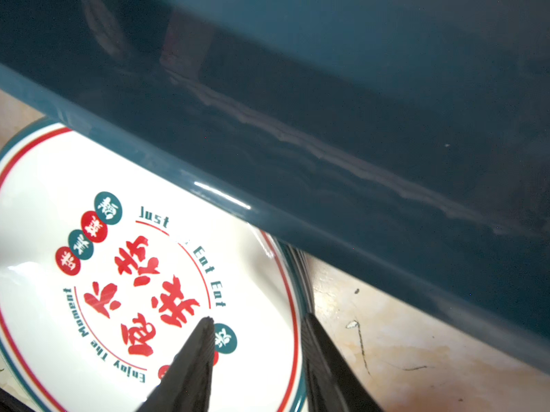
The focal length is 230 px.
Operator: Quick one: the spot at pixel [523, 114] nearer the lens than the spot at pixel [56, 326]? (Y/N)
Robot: Y
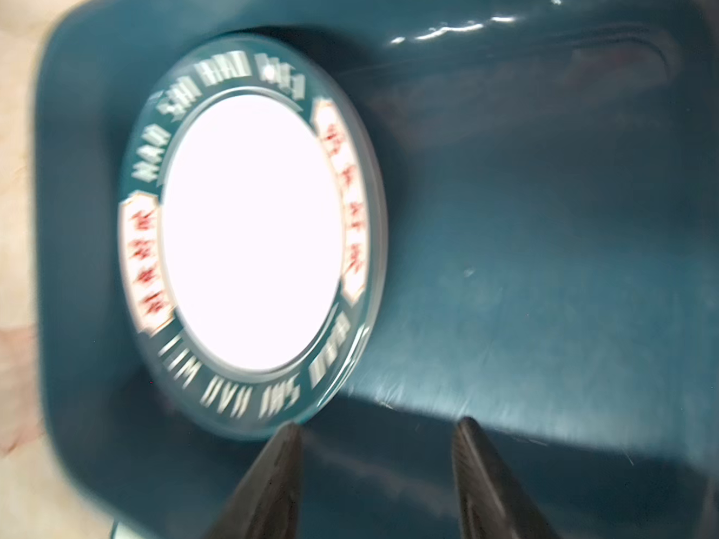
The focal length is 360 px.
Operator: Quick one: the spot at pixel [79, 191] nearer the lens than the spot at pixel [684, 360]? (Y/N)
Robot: N
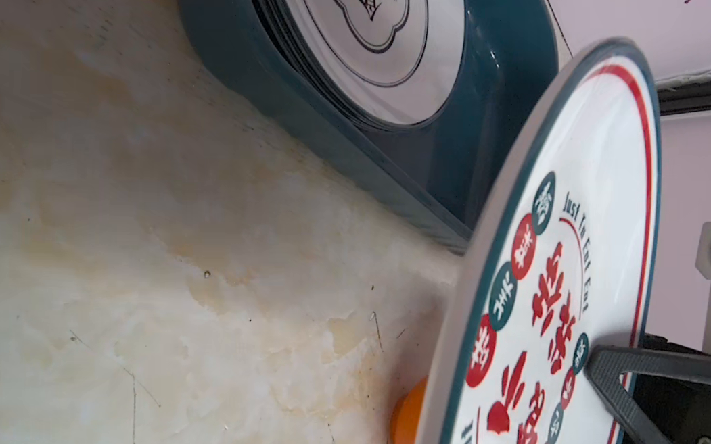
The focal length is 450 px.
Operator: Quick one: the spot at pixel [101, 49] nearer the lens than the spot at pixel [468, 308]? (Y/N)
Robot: N
